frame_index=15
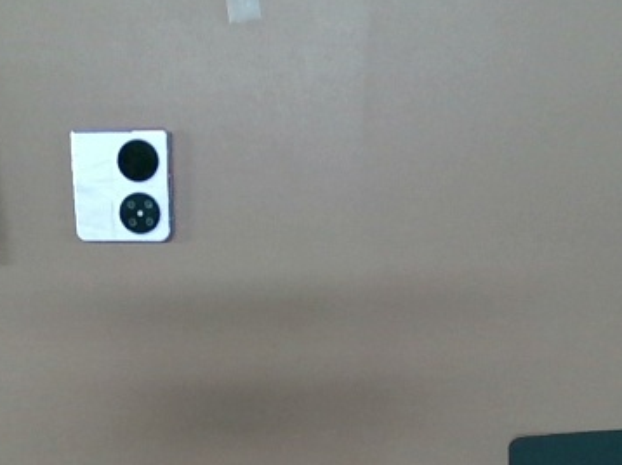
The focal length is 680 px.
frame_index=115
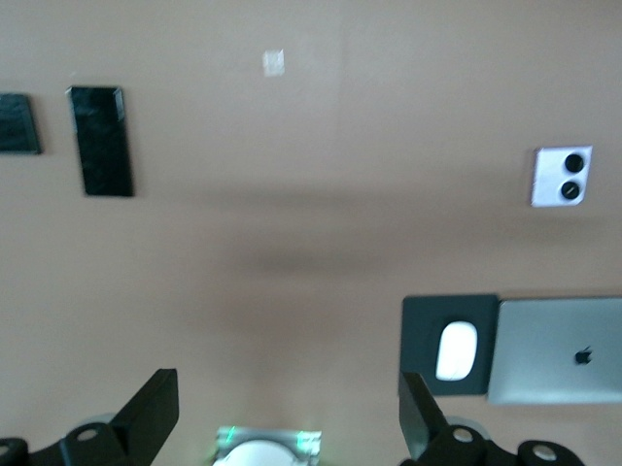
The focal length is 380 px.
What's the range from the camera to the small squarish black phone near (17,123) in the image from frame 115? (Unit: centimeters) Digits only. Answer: 53.0
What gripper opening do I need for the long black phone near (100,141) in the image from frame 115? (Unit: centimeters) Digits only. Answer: 7.5
